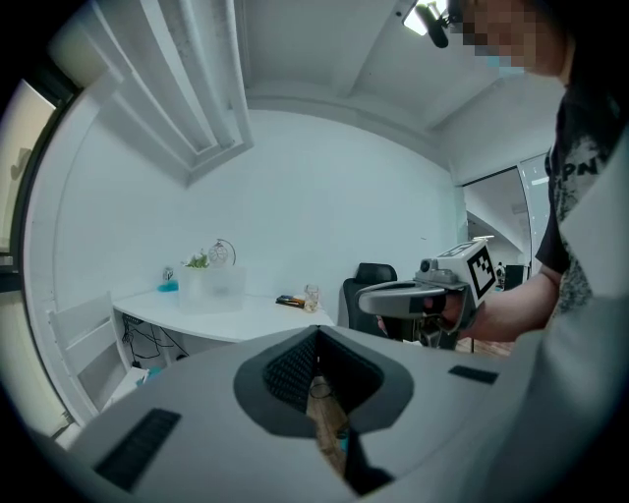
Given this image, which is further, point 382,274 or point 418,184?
point 418,184

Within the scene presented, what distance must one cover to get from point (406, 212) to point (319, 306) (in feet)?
4.04

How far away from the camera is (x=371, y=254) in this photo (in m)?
1.26

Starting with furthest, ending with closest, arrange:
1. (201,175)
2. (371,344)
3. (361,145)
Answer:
(361,145) > (201,175) > (371,344)

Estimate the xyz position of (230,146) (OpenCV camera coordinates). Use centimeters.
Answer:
(-74.2, -93.0, 104.4)

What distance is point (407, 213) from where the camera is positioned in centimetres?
134.3

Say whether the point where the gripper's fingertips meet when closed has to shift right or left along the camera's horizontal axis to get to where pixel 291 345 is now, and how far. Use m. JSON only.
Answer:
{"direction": "left", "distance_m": 0.021}

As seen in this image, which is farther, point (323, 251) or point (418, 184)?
point (418, 184)

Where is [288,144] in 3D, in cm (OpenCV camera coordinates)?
(-23.2, -95.1, 113.8)

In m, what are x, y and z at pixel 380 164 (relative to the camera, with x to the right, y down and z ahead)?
(0.667, -0.885, 1.300)

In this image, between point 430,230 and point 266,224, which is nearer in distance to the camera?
point 266,224

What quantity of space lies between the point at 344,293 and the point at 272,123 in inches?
65.64

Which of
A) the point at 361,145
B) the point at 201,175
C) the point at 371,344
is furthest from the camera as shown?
the point at 361,145

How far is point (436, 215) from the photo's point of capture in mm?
1432

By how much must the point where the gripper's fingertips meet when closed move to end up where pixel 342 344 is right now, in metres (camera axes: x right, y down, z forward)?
(0.009, 0.003, -0.029)

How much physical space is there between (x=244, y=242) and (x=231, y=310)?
0.54 metres

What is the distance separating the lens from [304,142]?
3.815 feet

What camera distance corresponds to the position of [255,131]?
1.08m

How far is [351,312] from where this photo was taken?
1.04 m

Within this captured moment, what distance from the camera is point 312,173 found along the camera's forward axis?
46.08 inches

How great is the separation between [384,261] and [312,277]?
682 mm

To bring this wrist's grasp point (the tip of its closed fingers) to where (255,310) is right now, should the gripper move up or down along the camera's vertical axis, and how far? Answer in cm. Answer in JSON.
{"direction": "down", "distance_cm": 28.7}

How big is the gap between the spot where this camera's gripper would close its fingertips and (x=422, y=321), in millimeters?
165

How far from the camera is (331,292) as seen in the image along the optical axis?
1.19m

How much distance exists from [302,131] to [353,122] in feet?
1.97

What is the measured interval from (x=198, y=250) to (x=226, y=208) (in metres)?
0.40

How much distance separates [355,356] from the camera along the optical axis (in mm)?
69
